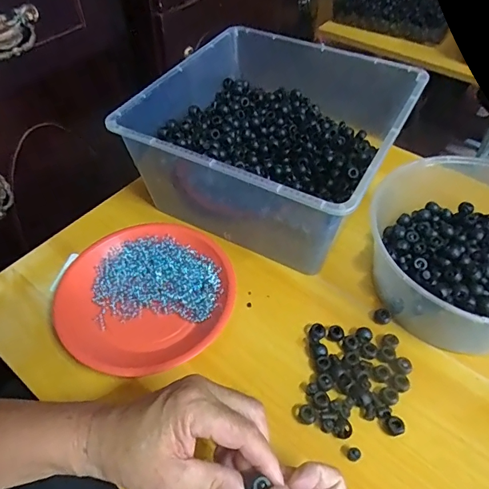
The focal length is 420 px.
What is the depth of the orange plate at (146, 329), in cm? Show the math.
Edge pixels: (53, 299), (235, 299)
True size ≈ 20.7 cm
Size in the image = 235 − 53 = 182 px
Distance = focal length × true size / size in the image = 420 × 20.7 / 182 = 47.8 cm
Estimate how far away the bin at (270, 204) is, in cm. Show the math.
Edge pixels: (119, 106), (355, 211)
True size ≈ 34.4 cm
Size in the image = √((355 − 119)² + (211 − 106)²) = 258 px
Distance = focal length × true size / size in the image = 420 × 34.4 / 258 = 56.0 cm
